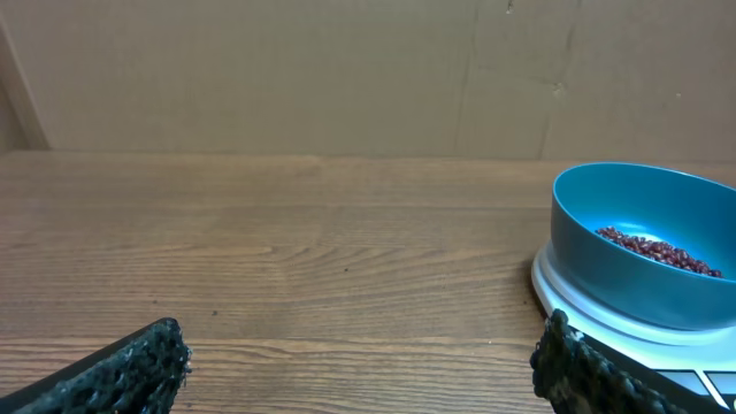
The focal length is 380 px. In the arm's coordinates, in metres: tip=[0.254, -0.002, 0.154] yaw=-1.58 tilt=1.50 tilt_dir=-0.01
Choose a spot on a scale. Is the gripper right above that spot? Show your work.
Scale: pixel (691, 355)
Spot straight below the gripper: below the image
Error right in the image ~ 0.239 m
Error up in the image ~ 0.112 m
Image right, in the arm's axes = (cos(yaw), sin(yaw)) = (cos(-1.58), sin(-1.58)) = (-0.009, -1.000)
Image up, in the arm's axes = (-sin(yaw), cos(yaw)) = (1.000, -0.009)
Move = error right * image right + error up * image up = 0.239 * (-0.009, -1.000) + 0.112 * (1.000, -0.009) = (0.110, -0.240) m
Goal = tip + move = (0.254, -0.002) + (0.110, -0.240) = (0.364, -0.242) m
Distance to move = sqrt(0.110**2 + (-0.240)**2) = 0.264 m
Lined up (within 0.02 m)? 0.264 >= 0.02, so no
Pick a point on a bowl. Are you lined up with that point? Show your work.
Bowl: pixel (662, 205)
Spot straight below the gripper: below the image
Error right in the image ~ 0.280 m
Error up in the image ~ 0.237 m
Image right, in the arm's axes = (cos(yaw), sin(yaw)) = (cos(-1.58), sin(-1.58)) = (-0.009, -1.000)
Image up, in the arm's axes = (-sin(yaw), cos(yaw)) = (1.000, -0.009)
Move = error right * image right + error up * image up = 0.280 * (-0.009, -1.000) + 0.237 * (1.000, -0.009) = (0.234, -0.282) m
Goal = tip + move = (0.254, -0.002) + (0.234, -0.282) = (0.488, -0.284) m
Distance to move = sqrt(0.234**2 + (-0.282)**2) = 0.366 m
Lined up (within 0.02 m)? 0.366 >= 0.02, so no
